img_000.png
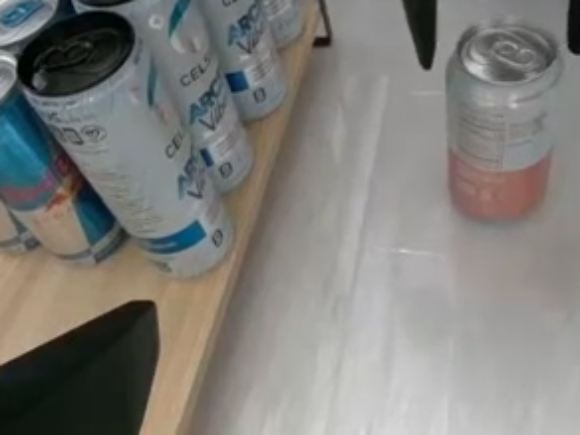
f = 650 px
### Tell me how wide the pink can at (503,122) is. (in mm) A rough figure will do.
54

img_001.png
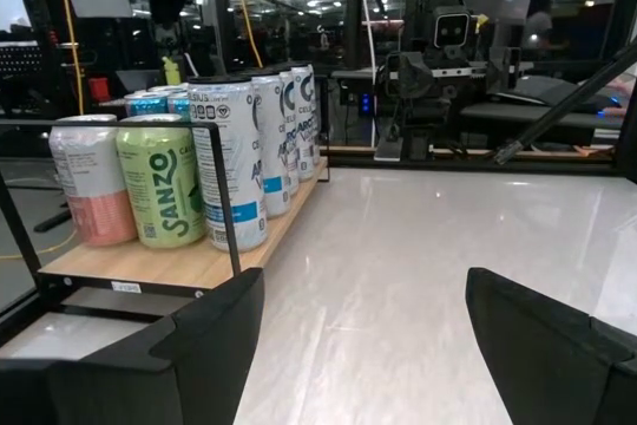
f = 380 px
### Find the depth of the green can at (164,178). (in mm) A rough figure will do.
344

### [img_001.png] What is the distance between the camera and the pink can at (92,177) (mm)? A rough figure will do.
344

